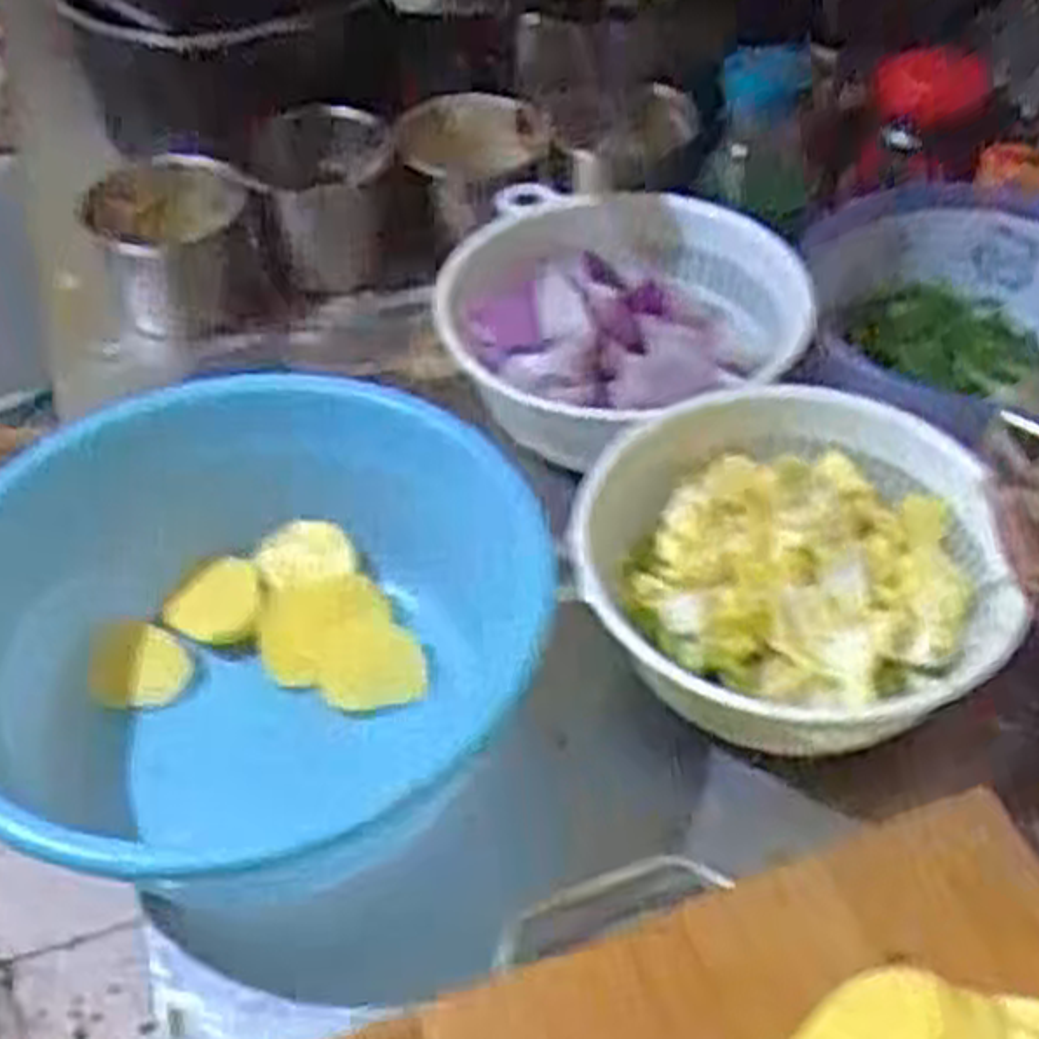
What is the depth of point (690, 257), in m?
0.804
